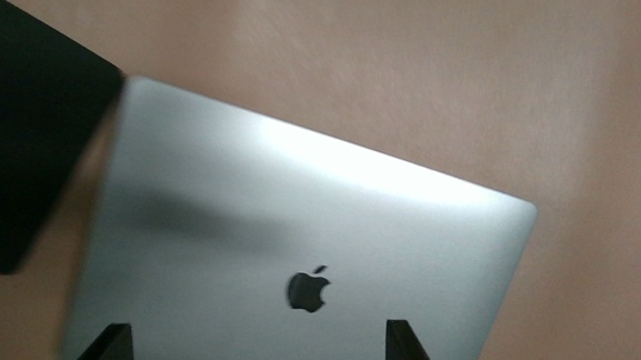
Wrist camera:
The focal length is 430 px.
| axial distance tip to the laptop seen at [259, 245] (mm) | 136 |
| L/R of the laptop seen at [259, 245] w.r.t. gripper | left |
